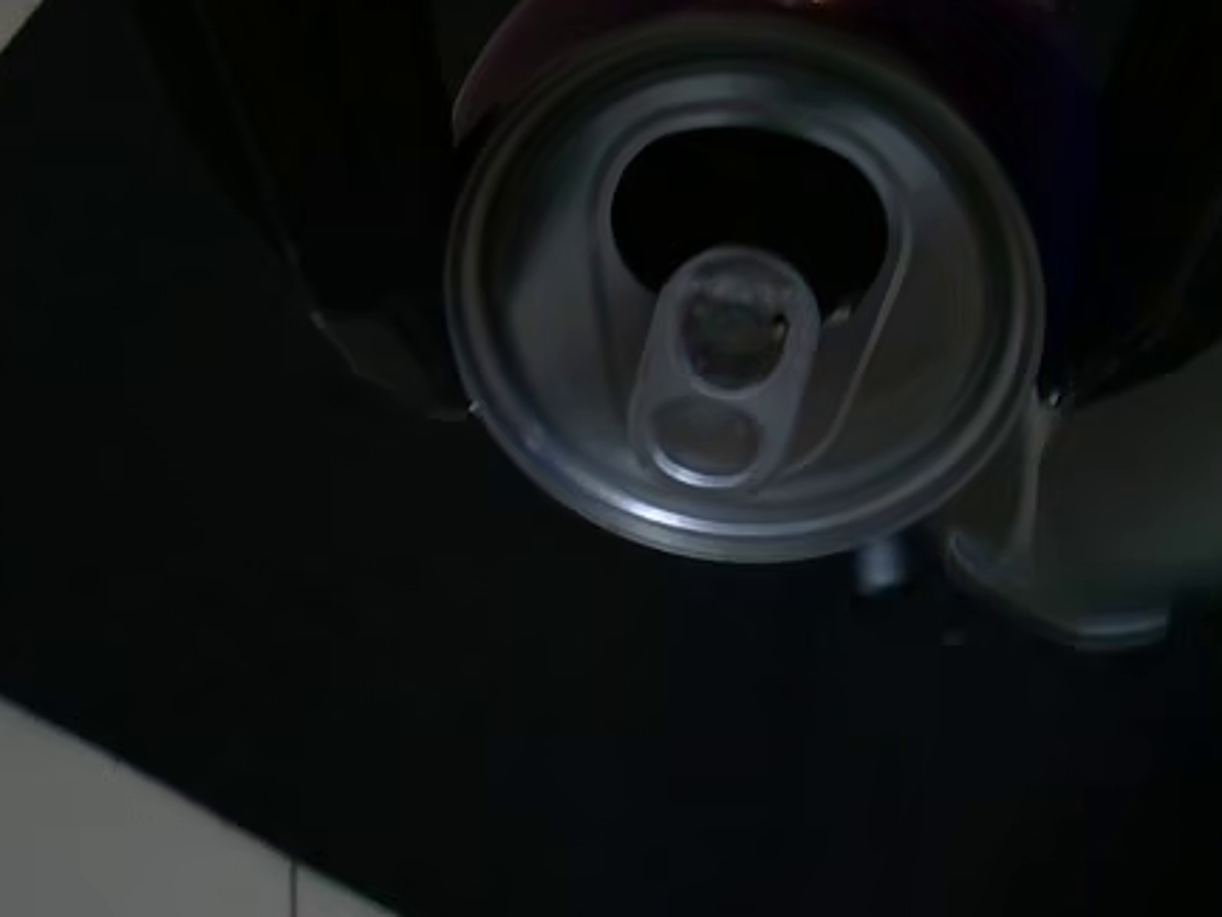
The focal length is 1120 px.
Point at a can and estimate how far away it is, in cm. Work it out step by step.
Location: (776, 134)
Edge pixels: (462, 195), (1084, 195)
Size in pixels = 1084 - 462 = 622 px
Physical size: about 4.7 cm
Depth = focal length * physical size / size in pixels = 1120 * 4.7 / 622 = 8.5 cm
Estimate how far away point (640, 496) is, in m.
0.098
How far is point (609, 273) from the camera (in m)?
0.088
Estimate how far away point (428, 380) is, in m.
0.092
